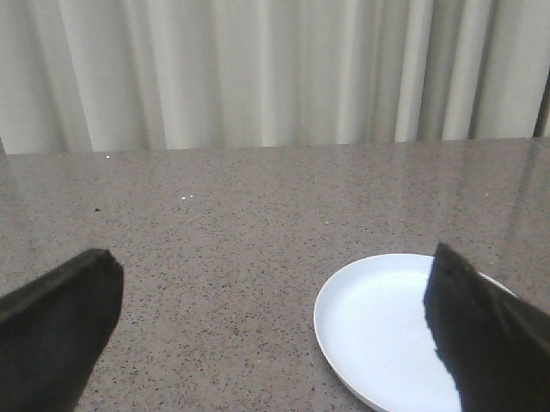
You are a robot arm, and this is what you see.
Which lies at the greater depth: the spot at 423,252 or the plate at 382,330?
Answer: The spot at 423,252 is deeper.
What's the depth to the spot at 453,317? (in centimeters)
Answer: Around 8.8 centimeters.
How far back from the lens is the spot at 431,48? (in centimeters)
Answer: Somewhere near 70.2 centimeters.
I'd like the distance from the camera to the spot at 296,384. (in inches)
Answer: The depth is 12.8 inches.
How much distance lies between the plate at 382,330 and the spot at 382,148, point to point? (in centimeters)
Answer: Roughly 41.8 centimeters in a straight line.
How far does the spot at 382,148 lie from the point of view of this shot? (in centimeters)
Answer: I'd say 72.9 centimeters.
